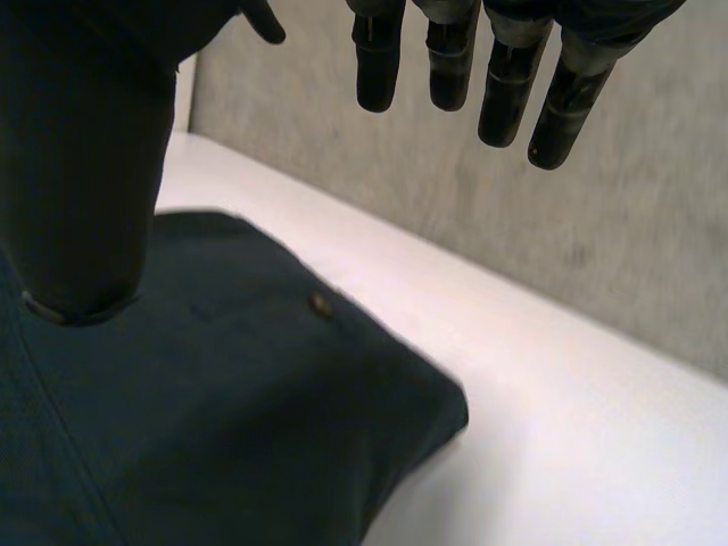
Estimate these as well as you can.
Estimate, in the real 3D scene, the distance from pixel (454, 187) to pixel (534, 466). Approximately 17.2 inches.
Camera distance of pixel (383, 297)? Approximately 18.3 inches.
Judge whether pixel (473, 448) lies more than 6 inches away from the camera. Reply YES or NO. YES.
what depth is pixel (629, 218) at Approximately 21.3 inches.
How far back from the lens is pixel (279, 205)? Approximately 25.9 inches.
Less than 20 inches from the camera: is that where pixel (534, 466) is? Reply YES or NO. YES.
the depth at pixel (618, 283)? Approximately 22.1 inches.
